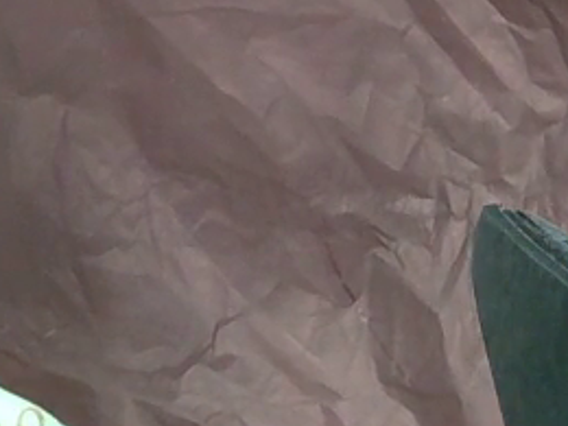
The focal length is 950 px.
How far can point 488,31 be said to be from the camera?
0.32 meters

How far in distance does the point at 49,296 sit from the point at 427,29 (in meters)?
0.15

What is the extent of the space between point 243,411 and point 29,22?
0.14 metres

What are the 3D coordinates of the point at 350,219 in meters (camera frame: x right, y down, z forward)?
(0.021, 0.002, 0.314)

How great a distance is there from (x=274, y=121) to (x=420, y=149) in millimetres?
50

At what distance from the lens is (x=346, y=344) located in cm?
31.1

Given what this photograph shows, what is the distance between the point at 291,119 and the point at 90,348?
9.9 centimetres

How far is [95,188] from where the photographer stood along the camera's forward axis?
1.001 feet

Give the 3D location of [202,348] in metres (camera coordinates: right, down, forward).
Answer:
(-0.027, 0.042, 0.305)

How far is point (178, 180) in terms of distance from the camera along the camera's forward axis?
0.31 metres

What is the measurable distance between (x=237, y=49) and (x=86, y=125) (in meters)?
0.06

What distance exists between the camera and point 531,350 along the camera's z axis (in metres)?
0.13

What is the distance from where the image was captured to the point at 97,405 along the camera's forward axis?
30.3cm

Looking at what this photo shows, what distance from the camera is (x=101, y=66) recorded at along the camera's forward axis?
0.31 m

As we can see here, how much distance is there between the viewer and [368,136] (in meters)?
0.32

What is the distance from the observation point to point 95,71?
30.8cm

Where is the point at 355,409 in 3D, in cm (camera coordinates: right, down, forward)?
(2.2, 6.2, 31.1)

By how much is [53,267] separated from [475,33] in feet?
0.53
